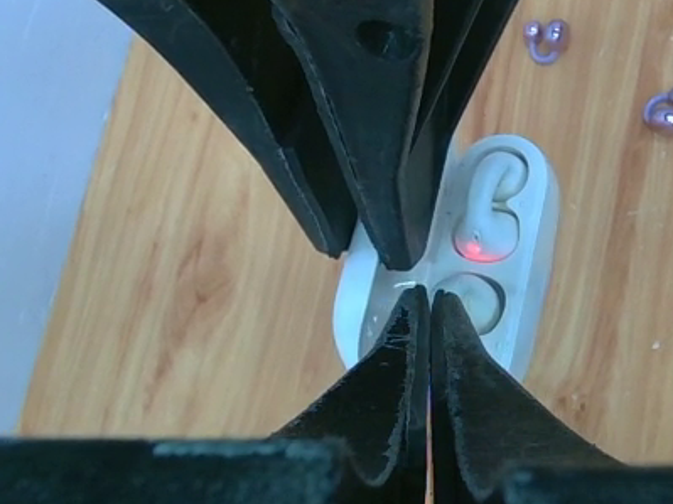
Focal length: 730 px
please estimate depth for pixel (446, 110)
14.7 centimeters
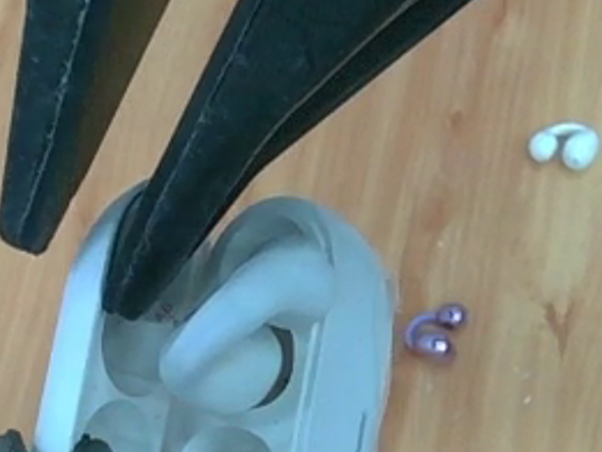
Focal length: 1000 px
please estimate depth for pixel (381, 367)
15.0 centimeters
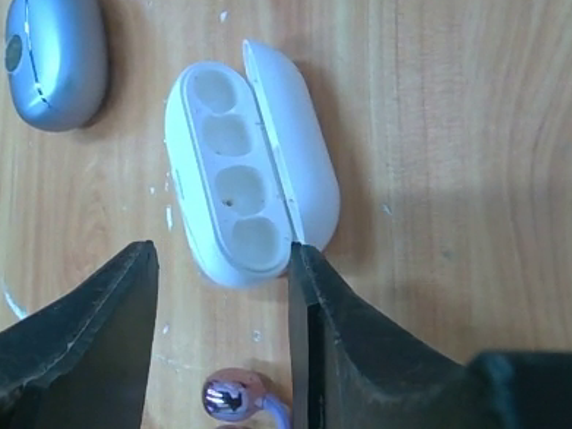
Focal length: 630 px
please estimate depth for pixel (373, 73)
17.1 centimeters
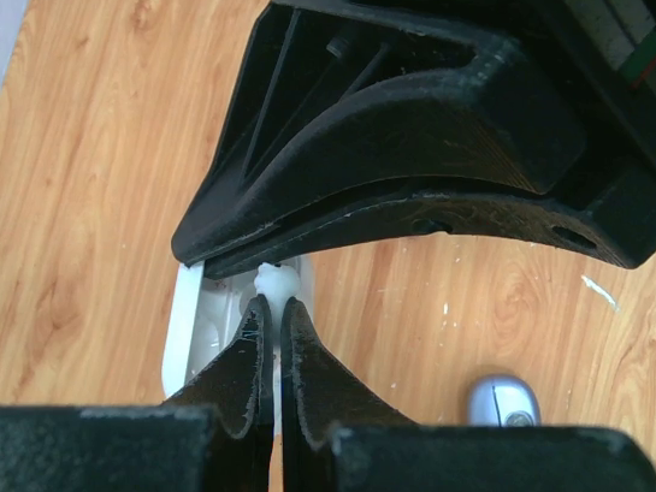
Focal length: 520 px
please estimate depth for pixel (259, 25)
13.8 centimeters
